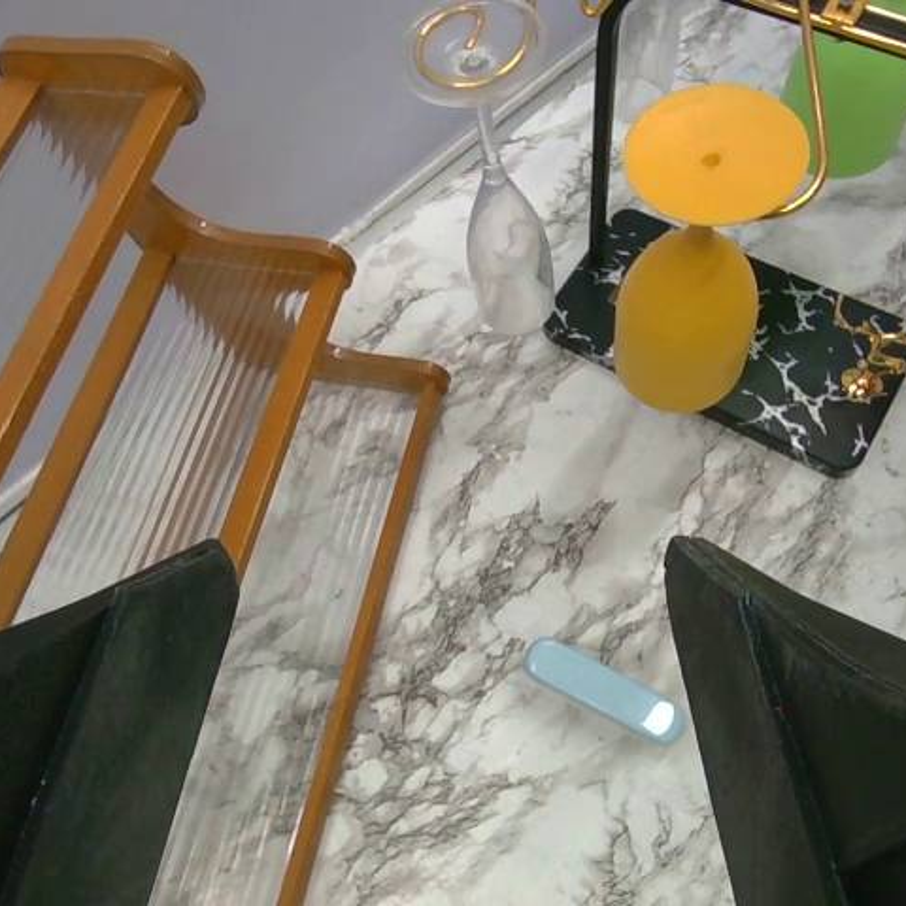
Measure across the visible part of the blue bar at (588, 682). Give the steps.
Real size ~ 10.4 cm
Edge pixels: (529, 650), (680, 732)
Size in the image = sqrt((680 - 529)**2 + (732 - 650)**2) = 172 px
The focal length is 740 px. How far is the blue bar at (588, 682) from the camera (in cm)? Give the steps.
Distance = focal length * real size / size in the image = 740 * 10.4 / 172 = 44.7 cm
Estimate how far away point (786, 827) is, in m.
0.093
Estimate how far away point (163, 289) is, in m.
0.509
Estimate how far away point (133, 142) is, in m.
0.341
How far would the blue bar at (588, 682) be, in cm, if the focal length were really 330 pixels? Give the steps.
Distance = focal length * real size / size in the image = 330 * 10.4 / 172 = 20.0 cm
